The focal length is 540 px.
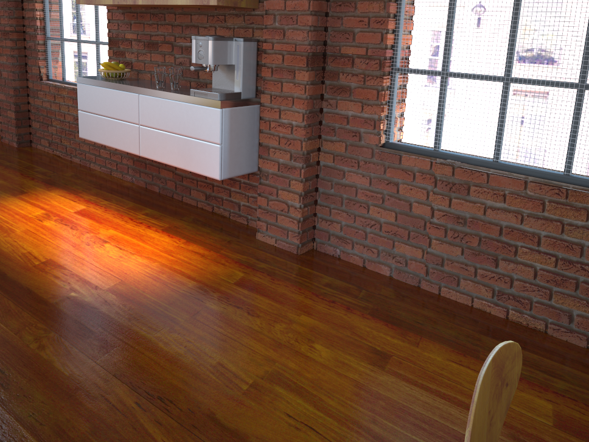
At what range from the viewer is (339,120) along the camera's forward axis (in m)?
2.94

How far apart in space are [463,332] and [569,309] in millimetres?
469

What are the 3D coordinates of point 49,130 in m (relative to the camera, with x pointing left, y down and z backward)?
(2.39, -0.88, -5.15)

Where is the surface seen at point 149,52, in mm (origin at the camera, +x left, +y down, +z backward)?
(1096, -1267, -3910)

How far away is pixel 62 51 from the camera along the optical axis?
16.0 feet

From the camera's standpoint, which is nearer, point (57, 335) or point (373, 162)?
point (57, 335)

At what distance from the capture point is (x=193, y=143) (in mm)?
3266

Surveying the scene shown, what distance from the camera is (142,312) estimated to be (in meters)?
2.51

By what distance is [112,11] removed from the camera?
4.10 meters

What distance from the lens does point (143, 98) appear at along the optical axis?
3495mm

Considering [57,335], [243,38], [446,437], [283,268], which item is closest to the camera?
[446,437]

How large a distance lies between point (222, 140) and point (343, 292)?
112 cm

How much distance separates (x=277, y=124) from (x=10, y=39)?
353 centimetres

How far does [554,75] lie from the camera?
5.90m

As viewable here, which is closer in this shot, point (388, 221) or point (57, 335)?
point (57, 335)

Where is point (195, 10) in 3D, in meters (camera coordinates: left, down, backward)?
(0.67, -1.42, -3.47)

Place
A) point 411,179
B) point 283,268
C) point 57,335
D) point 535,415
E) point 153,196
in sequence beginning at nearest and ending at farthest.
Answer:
point 535,415, point 57,335, point 411,179, point 283,268, point 153,196

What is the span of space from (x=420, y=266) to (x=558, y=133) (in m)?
4.19

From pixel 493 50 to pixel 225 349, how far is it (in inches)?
209

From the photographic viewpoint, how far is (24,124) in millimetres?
5365

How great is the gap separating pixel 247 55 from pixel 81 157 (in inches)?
95.8

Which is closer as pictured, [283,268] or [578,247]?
[578,247]

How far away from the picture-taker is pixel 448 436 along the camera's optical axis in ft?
6.14
